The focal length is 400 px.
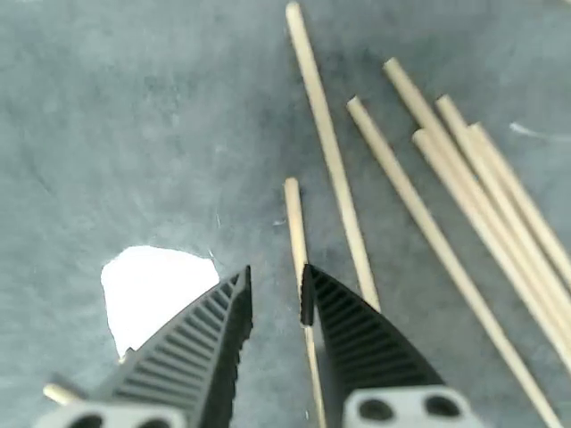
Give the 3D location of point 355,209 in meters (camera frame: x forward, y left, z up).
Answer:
(0.153, -0.029, 0.000)

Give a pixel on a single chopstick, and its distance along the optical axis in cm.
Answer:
(293, 224), 15.5 cm

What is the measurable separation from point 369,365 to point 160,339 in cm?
4.8

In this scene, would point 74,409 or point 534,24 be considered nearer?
point 74,409

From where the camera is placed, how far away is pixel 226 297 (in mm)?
112

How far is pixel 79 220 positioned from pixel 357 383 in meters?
0.123

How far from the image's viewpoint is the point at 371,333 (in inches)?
3.81

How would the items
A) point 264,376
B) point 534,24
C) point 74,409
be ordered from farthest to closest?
point 264,376, point 534,24, point 74,409

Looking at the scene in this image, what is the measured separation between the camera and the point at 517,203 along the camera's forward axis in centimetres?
14.7

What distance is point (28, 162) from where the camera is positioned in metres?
0.150

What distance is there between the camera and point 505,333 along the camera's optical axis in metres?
0.172

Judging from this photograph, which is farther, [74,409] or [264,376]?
[264,376]

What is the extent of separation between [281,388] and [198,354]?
10.6 cm

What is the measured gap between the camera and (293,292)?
0.166 meters

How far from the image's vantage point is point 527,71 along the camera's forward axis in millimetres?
135

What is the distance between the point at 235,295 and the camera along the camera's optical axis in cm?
11.3

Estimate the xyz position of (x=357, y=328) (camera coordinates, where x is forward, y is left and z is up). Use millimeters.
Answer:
(99, -19, -29)

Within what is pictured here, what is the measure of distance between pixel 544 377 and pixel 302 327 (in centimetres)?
11.2
